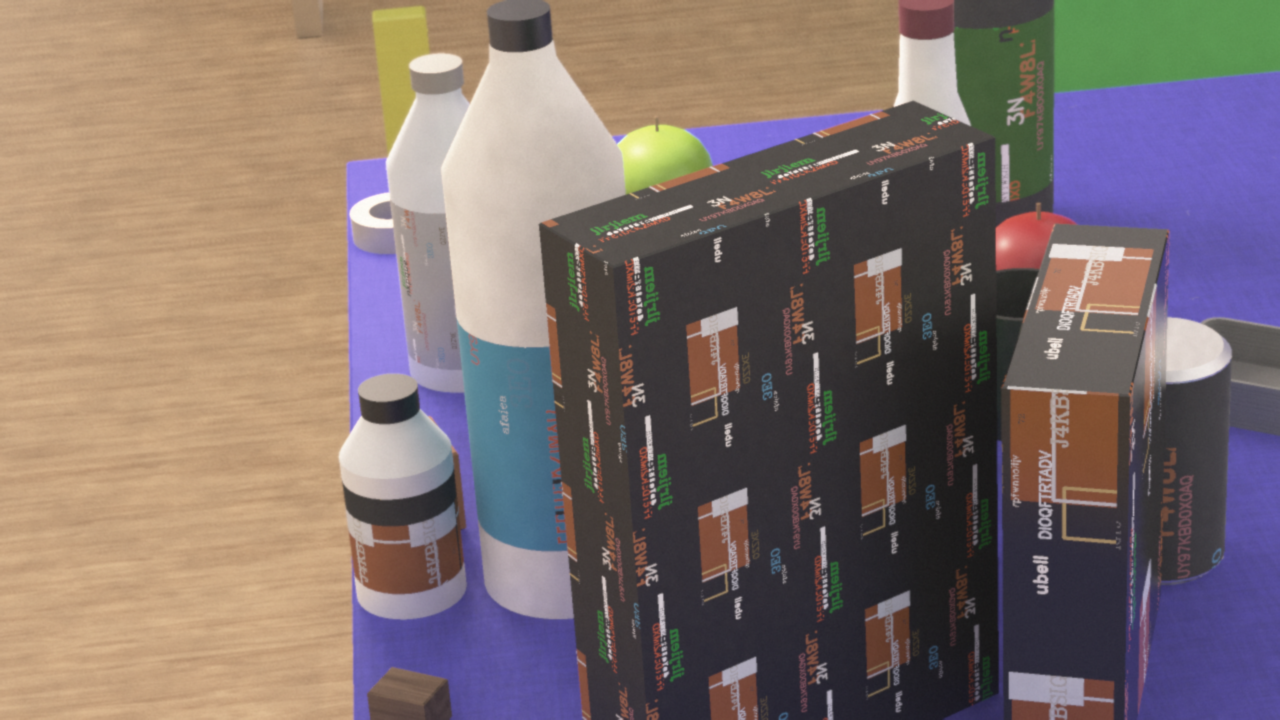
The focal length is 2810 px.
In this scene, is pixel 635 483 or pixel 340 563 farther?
pixel 340 563

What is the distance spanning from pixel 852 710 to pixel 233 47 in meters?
3.719

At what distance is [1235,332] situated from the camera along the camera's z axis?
1.608m

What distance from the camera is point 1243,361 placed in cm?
161.3

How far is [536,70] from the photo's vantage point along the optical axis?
1318 millimetres

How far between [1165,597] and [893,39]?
334.5 cm

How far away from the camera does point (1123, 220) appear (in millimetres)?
1802

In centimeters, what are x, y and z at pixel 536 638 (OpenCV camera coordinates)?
(-5.2, 14.0, 140.8)

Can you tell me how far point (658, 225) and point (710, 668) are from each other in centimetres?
20.6

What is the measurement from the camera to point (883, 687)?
1.291m

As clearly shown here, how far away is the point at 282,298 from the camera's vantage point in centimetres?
394.1

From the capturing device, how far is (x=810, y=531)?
1229mm

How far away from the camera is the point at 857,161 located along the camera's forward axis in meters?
1.191

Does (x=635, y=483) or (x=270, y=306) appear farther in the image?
(x=270, y=306)

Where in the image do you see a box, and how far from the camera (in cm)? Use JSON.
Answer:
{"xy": [1085, 476], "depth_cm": 119.3}

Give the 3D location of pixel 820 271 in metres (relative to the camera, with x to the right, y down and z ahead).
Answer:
(0.076, -0.037, 1.178)

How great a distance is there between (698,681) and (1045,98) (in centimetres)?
63.2

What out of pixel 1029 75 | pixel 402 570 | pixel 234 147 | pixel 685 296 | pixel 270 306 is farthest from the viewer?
pixel 234 147
